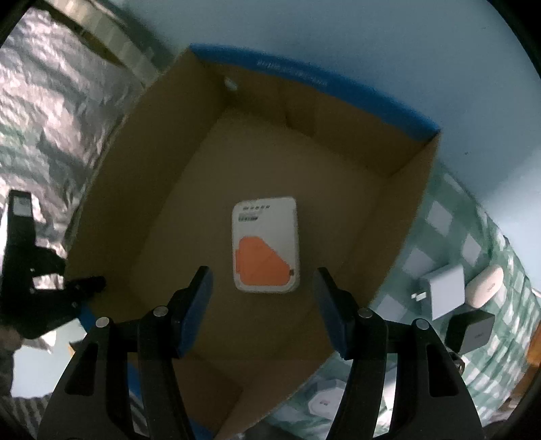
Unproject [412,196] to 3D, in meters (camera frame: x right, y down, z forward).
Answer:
(0.098, -0.016, 0.111)

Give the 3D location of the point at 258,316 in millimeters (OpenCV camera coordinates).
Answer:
(-5, 101, 204)

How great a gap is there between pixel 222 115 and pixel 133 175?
0.443ft

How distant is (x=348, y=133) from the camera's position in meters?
0.16

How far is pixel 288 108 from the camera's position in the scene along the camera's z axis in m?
0.18

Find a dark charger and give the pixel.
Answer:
[472,331]

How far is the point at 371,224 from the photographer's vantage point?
0.17 metres

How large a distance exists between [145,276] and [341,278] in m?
0.23

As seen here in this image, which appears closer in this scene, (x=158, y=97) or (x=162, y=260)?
(x=158, y=97)

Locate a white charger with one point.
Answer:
(440, 293)

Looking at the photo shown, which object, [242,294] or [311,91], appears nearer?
[311,91]

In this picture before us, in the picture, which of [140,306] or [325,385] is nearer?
[325,385]

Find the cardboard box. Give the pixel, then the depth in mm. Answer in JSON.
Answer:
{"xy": [169, 210], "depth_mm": 240}

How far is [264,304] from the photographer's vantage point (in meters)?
0.20

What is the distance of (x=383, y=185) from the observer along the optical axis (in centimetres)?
19.0

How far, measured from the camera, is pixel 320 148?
21.0 cm

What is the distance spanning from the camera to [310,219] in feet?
0.67

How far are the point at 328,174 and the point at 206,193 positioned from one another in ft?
0.44

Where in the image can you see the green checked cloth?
(449, 230)

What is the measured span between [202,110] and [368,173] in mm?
194

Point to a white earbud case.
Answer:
(485, 286)

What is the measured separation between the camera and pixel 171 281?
0.23 metres
